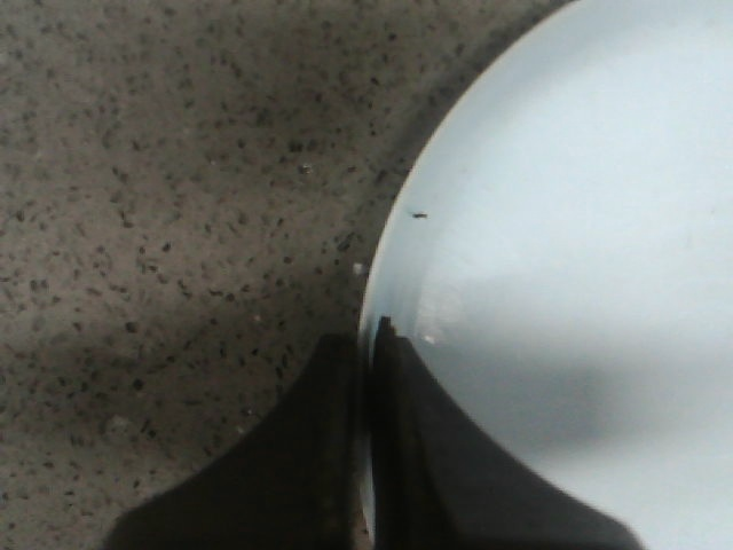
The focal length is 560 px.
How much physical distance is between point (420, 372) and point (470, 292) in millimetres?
40

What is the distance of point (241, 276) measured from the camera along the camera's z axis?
0.426ft

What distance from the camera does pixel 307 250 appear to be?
13.1 cm

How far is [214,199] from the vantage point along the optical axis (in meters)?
0.13

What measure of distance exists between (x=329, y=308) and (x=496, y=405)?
0.05m

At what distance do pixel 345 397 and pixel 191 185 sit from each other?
6.5 centimetres

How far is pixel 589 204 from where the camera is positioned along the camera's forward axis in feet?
0.46

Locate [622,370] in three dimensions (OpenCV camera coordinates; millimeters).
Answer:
(64, 30, 142)

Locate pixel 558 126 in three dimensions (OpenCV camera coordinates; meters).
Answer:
(0.047, -0.030, 0.139)

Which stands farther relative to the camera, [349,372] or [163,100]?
[163,100]

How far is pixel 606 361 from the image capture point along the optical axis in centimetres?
14.1

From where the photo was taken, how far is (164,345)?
0.13 m

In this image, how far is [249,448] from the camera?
75 millimetres

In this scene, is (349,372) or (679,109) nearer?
(349,372)

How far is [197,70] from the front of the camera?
5.08 inches

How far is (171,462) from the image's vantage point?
12.9cm

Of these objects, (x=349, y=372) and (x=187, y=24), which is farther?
(x=187, y=24)

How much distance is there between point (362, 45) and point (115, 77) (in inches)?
2.23

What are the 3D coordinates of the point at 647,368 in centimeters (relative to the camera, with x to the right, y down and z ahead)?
(7.0, 3.0, 14.2)

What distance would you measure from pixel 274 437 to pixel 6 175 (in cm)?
9.2

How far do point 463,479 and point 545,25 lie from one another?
0.11m
